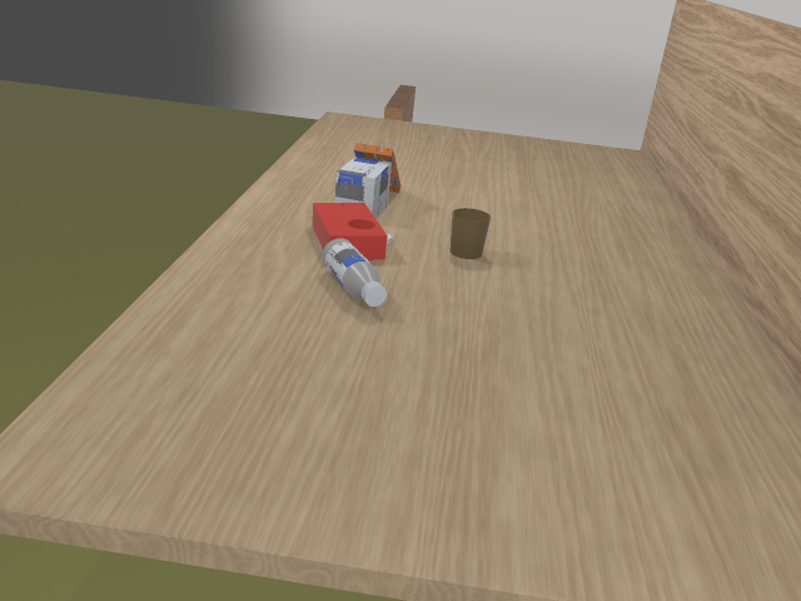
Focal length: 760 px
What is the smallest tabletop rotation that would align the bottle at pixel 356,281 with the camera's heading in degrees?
27°
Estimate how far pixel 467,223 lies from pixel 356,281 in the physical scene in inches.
9.6 inches
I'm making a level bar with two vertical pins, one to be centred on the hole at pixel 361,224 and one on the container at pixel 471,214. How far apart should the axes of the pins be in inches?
6.6 inches
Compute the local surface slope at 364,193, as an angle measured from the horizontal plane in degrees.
90°
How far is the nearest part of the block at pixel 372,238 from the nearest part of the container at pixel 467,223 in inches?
4.3 inches
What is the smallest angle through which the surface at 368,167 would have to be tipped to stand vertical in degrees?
90°
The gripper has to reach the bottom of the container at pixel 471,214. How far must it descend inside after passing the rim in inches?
2.4 inches
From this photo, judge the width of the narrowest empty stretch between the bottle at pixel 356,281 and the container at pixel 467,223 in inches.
6.8 inches
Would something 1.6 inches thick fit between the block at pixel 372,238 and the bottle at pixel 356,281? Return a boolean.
False
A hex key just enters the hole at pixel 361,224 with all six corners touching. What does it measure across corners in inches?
1.7 inches
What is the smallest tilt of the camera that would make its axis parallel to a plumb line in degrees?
64°
